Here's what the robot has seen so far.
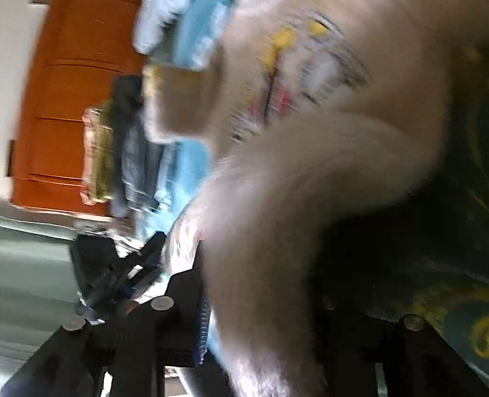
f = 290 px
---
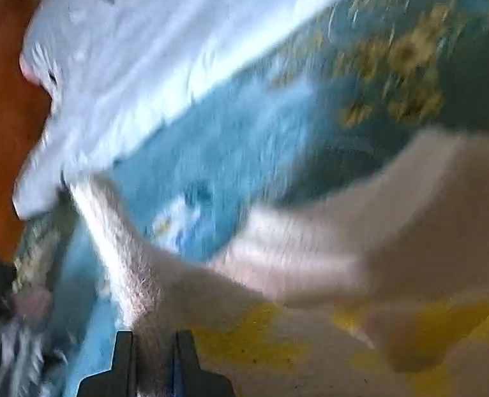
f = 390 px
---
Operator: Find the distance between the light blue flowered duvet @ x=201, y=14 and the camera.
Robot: Approximately 52.3 centimetres.
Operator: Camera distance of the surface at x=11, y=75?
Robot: Approximately 116.3 centimetres.
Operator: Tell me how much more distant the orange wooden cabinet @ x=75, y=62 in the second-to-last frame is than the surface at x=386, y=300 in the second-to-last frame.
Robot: Approximately 89.7 centimetres.
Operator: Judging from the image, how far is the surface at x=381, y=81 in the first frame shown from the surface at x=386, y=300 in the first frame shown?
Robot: Approximately 11.5 centimetres.
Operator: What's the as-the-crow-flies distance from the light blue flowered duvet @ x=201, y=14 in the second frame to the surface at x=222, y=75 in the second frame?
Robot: Approximately 13.7 centimetres.
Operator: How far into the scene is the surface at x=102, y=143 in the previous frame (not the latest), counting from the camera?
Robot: Approximately 66.5 centimetres.
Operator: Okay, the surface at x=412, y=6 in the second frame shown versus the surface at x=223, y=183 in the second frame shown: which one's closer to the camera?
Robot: The surface at x=412, y=6 in the second frame shown.
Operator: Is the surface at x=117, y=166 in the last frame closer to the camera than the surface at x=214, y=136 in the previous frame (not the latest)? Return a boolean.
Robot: False
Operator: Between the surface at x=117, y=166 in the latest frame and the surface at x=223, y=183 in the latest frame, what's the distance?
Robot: Approximately 36.1 centimetres.
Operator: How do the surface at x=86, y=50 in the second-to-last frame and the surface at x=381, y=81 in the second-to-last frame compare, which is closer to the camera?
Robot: The surface at x=381, y=81 in the second-to-last frame.
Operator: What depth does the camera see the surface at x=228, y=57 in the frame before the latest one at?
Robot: Approximately 30.4 centimetres.
